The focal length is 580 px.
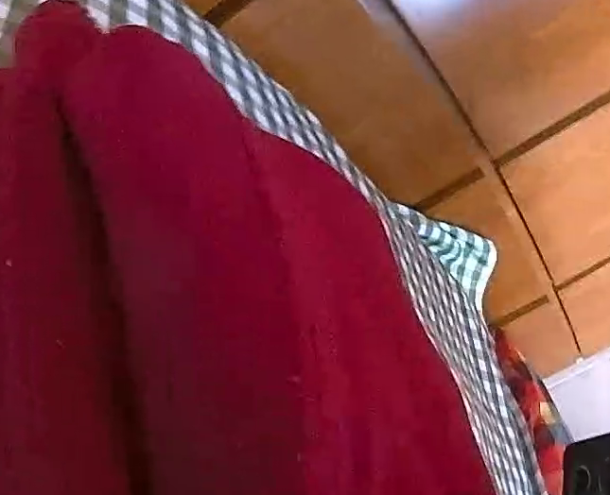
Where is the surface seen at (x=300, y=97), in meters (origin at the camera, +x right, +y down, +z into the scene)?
(-0.001, -0.166, 0.636)

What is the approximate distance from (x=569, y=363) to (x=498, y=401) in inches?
29.18

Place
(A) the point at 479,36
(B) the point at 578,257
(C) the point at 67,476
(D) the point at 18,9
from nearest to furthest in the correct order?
(C) the point at 67,476 < (D) the point at 18,9 < (A) the point at 479,36 < (B) the point at 578,257

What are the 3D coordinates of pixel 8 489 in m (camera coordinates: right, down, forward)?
(-0.049, 0.039, 0.082)

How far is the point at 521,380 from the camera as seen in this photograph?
31.74 inches

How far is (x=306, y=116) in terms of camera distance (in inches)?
22.30

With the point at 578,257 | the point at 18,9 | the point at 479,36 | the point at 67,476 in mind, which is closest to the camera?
the point at 67,476

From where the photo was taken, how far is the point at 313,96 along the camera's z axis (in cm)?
64.0

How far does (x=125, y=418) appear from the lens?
10.2 centimetres

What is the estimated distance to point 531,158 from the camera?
78.5 centimetres

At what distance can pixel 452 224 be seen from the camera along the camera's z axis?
84.8cm

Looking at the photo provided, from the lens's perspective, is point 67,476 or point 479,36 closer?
point 67,476

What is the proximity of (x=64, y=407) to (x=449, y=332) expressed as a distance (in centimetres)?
58.6

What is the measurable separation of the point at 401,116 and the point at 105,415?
2.090 ft

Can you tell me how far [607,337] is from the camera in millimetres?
1260

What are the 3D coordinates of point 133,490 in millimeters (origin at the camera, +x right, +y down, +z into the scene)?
(-29, 42, 93)

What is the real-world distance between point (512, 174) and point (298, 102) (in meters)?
0.370

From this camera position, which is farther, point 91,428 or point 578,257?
point 578,257

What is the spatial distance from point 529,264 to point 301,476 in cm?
95.9

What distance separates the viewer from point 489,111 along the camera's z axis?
709 millimetres

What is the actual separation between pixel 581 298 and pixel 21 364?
1.171m

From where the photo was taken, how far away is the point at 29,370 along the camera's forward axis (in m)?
0.097

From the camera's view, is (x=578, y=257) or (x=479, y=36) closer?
(x=479, y=36)
